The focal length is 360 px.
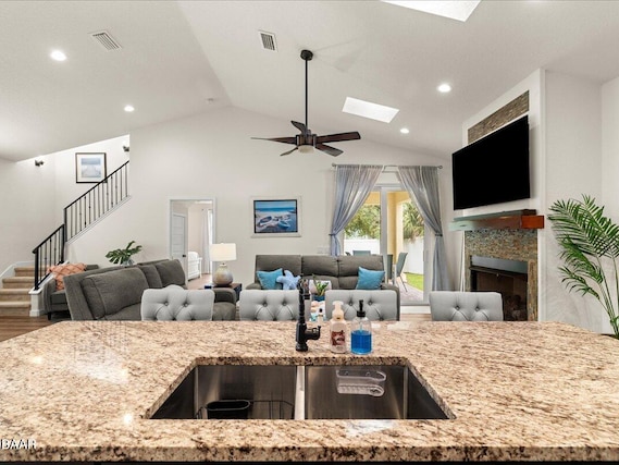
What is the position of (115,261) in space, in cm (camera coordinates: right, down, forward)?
(-354, 54, 638)

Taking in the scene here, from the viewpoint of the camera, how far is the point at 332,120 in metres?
6.07

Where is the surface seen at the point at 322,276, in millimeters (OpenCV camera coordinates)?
(202, 697, 5715)

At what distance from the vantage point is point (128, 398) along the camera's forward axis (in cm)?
92

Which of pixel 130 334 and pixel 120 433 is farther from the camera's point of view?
pixel 130 334

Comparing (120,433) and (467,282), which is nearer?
(120,433)

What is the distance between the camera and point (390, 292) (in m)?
2.08

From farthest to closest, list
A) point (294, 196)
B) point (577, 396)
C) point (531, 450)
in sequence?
point (294, 196), point (577, 396), point (531, 450)

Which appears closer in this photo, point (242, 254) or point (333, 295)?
point (333, 295)

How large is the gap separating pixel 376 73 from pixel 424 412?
3727 millimetres

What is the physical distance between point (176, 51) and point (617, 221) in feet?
16.9

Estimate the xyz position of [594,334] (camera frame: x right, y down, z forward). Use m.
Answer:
(1.24, 0.45, 1.61)

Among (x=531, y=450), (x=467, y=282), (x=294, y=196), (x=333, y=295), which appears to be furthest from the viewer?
(x=294, y=196)

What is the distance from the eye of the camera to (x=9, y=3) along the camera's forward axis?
3118mm

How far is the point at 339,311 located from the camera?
130 cm

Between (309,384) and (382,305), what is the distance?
935 millimetres

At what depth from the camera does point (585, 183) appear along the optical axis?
3470 mm

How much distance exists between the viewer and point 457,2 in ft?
9.48

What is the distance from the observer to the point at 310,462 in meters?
0.74

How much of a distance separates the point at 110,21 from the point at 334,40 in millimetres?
2345

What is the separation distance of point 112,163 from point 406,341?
857 centimetres

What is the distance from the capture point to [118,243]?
6674 millimetres

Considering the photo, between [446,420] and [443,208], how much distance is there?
6229 mm
